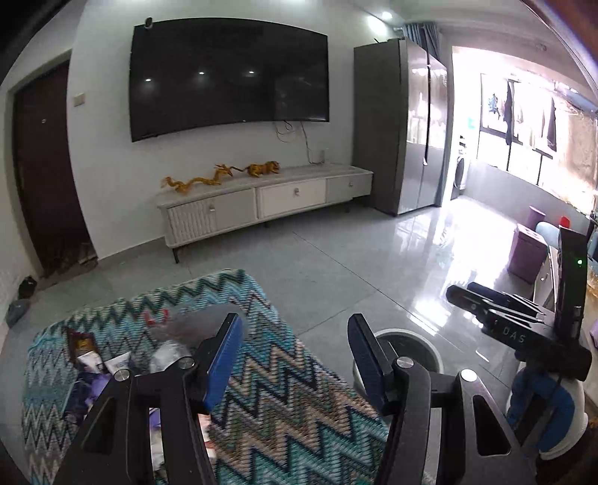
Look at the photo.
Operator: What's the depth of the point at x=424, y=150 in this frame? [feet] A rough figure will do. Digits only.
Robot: 6
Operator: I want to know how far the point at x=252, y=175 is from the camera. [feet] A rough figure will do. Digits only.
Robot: 5
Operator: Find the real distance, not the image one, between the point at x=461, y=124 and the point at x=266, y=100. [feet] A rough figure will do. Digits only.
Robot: 8
